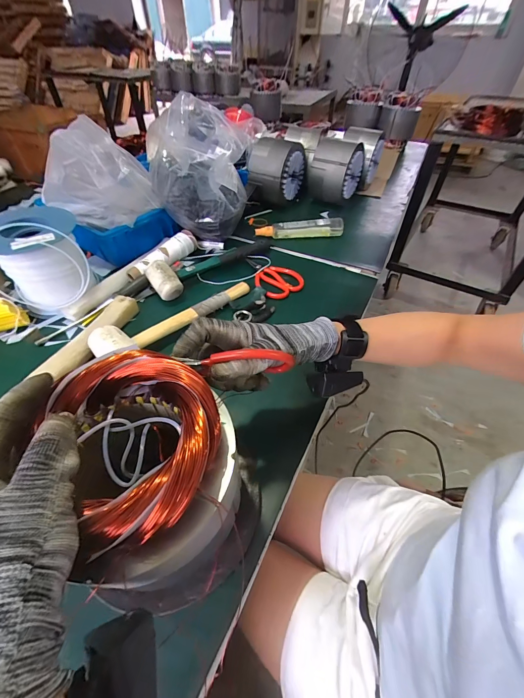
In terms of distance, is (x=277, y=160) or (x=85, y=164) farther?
(x=277, y=160)

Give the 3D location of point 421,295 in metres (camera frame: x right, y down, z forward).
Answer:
(0.889, -0.299, 1.638)

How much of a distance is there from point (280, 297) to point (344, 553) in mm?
445

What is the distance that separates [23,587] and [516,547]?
0.26 m

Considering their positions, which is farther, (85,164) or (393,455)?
(393,455)

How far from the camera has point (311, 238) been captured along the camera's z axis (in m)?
0.72

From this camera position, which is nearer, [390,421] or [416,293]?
[390,421]

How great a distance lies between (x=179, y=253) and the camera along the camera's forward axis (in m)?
0.66

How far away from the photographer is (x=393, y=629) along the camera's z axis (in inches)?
12.06

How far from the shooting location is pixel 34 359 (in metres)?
0.47

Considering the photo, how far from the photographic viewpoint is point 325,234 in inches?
28.44

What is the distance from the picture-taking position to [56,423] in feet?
0.59

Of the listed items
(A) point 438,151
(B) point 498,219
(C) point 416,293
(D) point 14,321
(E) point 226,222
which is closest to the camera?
(D) point 14,321

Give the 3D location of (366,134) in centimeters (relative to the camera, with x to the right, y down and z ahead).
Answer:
(30.2, -61.8, 84.8)

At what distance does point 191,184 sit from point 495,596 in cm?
67.7

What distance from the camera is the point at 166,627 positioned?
0.26 m

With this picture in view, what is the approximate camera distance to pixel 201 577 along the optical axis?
283 millimetres

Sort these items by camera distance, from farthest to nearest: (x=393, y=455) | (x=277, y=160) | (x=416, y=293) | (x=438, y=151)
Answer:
(x=416, y=293) > (x=438, y=151) > (x=393, y=455) > (x=277, y=160)

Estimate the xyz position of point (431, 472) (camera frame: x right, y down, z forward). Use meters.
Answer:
(0.611, 0.446, 1.059)

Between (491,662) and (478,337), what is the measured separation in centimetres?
27.1

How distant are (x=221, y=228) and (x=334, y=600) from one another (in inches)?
27.03

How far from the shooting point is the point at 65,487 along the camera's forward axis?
6.03 inches

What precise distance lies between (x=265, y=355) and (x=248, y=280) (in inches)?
14.45
